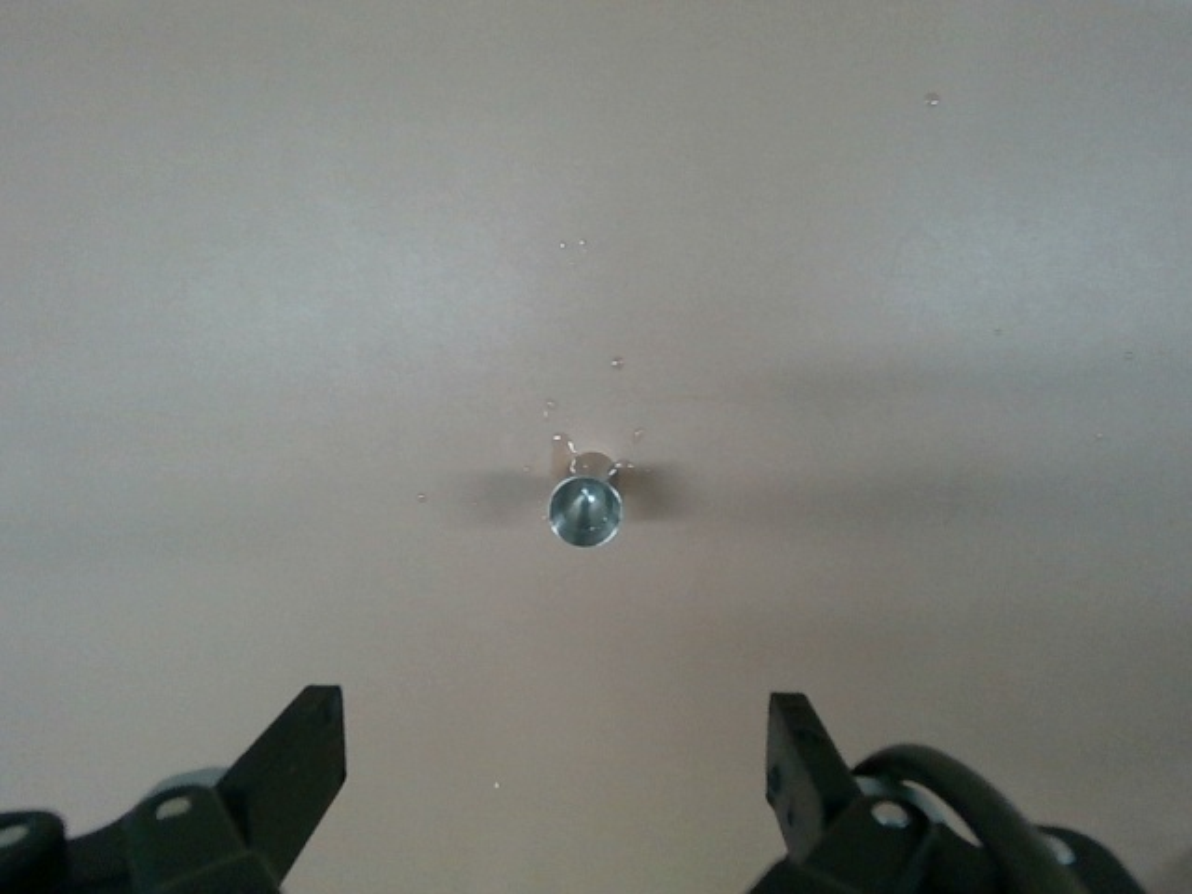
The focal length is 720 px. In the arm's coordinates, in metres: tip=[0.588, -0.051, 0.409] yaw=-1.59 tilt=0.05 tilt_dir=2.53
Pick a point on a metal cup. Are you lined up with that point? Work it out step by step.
Metal cup: at (587, 509)
Where the gripper would land: (604, 464)
Error right in the picture ≈ -0.011 m
Error up in the picture ≈ -0.021 m
Picture right, in the arm's axes = (cos(yaw), sin(yaw)) = (cos(-1.59), sin(-1.59)) = (-0.019, -1.000)
Picture up, in the arm's axes = (-sin(yaw), cos(yaw)) = (1.000, -0.019)
Move = error right × picture right + error up × picture up = -0.011 × (-0.019, -1.000) + (-0.021) × (1.000, -0.019) = (-0.021, 0.011) m
Target = tip + move = (0.588, -0.051) + (-0.021, 0.011) = (0.567, -0.040) m
Distance to move = √((-0.021)² + 0.011²) = 0.024 m
Lined up (within 0.02 m)? 0.024 ≥ 0.02, so no
